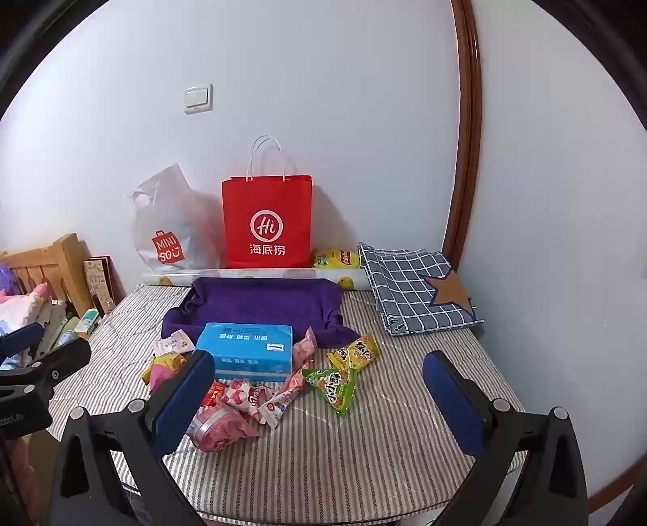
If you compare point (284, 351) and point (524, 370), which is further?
point (524, 370)

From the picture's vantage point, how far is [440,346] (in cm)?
46.0

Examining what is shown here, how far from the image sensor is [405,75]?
1.663ft

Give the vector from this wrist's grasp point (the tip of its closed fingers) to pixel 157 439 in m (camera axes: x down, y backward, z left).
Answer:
(0.011, 0.077, 0.050)

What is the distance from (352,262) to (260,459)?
0.57m

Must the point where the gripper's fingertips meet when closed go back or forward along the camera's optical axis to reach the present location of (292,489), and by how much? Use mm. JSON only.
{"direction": "forward", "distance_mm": 88}

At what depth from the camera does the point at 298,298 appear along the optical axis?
0.59 meters

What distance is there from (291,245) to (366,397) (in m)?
0.42

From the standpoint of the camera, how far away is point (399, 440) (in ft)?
0.93

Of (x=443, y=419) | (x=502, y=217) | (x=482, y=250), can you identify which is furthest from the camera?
(x=482, y=250)

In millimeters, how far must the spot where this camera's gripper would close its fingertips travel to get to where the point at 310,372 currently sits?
252

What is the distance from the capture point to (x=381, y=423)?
31.0 centimetres

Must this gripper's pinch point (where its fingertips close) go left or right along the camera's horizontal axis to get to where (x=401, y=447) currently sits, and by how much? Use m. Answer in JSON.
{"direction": "right", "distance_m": 0.111}

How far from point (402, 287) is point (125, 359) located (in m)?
0.65

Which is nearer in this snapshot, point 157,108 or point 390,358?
point 390,358

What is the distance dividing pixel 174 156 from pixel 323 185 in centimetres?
47.2

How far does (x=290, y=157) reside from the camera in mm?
632

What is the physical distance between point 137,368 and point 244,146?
0.61 metres

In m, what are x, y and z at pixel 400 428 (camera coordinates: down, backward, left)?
(0.212, -0.301, -0.116)

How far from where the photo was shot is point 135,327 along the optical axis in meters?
0.45

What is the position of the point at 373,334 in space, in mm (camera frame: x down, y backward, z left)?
(110, -497, -111)

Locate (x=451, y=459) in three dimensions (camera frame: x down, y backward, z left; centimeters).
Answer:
(24.7, -24.2, -18.2)

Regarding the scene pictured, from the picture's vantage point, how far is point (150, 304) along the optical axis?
0.53 m

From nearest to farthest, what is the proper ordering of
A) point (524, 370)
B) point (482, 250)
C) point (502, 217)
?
point (524, 370), point (502, 217), point (482, 250)

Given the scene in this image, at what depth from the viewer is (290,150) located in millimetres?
620

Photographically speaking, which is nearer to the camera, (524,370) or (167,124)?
(524,370)

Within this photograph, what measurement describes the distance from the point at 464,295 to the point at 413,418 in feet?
1.26
